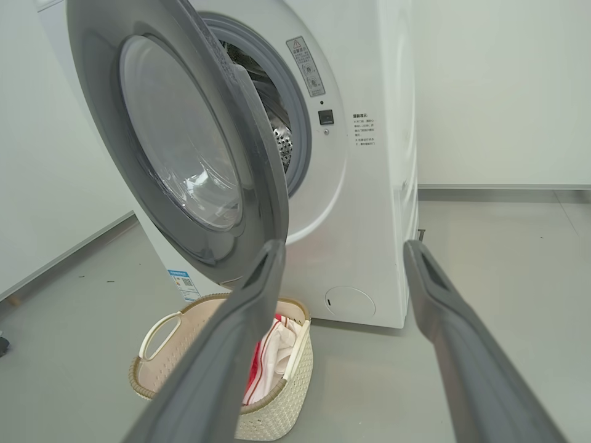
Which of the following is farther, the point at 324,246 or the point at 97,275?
the point at 97,275

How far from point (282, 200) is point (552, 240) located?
2.888 feet

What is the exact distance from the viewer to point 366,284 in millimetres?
591

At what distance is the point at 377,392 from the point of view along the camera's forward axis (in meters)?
0.537

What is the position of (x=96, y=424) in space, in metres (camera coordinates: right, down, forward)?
(-0.412, 0.421, 0.622)

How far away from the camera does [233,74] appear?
0.293m

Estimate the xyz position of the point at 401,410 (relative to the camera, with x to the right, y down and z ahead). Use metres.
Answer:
(0.187, 0.338, 0.494)

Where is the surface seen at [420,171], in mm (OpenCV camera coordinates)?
(456, -185, 1086)

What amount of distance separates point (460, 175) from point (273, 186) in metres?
0.934

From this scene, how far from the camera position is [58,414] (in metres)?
0.669

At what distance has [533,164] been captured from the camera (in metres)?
0.912

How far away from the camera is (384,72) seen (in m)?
0.405

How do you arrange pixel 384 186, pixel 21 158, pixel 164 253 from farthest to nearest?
pixel 21 158, pixel 164 253, pixel 384 186

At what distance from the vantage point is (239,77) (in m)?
0.299

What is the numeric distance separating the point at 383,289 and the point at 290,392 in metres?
0.259

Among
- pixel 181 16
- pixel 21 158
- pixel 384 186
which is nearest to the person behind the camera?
pixel 181 16

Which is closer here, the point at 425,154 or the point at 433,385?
the point at 433,385

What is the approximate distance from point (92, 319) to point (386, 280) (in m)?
0.922

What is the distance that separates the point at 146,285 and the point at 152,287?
0.040m

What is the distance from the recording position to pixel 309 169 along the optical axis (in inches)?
20.99

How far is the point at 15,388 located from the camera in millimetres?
777

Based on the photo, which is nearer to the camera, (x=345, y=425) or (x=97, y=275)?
(x=345, y=425)

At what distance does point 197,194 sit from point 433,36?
810 millimetres
